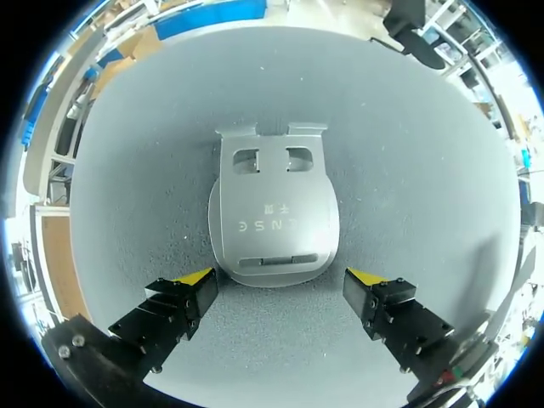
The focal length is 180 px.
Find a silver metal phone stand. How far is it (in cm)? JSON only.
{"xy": [274, 217], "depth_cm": 9.5}
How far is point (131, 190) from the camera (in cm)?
10.9
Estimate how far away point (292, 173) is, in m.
0.097
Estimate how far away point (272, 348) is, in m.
0.111
